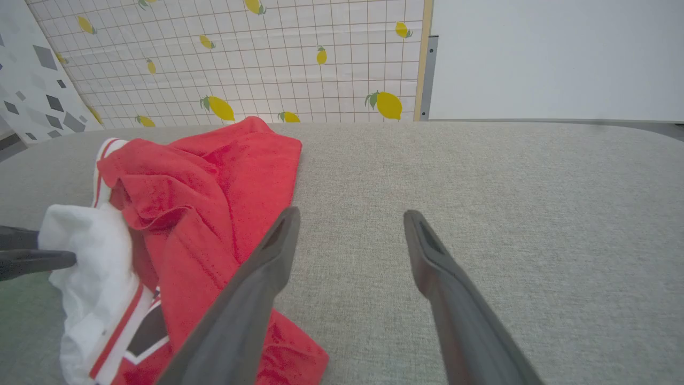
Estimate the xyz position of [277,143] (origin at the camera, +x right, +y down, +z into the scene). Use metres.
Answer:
(-0.067, -0.050, 0.269)

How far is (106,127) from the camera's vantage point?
1.046 metres

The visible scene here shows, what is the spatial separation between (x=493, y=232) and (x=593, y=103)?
1121mm

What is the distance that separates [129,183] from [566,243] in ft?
1.010

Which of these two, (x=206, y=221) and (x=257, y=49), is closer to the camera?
(x=206, y=221)

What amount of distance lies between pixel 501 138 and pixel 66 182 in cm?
50.8

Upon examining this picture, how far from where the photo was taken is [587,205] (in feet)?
0.686

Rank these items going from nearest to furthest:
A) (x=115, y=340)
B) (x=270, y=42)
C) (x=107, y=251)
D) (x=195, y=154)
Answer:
1. (x=115, y=340)
2. (x=107, y=251)
3. (x=195, y=154)
4. (x=270, y=42)

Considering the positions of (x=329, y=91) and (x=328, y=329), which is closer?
(x=328, y=329)

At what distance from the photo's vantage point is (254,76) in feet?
2.749

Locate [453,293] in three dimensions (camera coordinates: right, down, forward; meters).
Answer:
(0.030, 0.027, 0.070)

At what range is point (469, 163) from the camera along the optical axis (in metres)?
0.266

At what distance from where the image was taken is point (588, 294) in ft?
0.496

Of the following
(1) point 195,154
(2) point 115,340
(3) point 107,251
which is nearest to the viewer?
(2) point 115,340

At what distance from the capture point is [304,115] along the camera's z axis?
2.956ft

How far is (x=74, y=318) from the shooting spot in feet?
0.516

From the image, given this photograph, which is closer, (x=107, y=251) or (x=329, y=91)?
(x=107, y=251)

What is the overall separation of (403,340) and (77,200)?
1.083ft

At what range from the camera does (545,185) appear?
0.232 m

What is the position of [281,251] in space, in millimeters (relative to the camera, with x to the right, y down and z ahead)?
(-19, 19, 84)

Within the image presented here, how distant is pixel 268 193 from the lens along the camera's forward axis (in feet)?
0.726

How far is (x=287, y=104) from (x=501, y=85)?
753 mm

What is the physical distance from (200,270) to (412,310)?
0.408ft
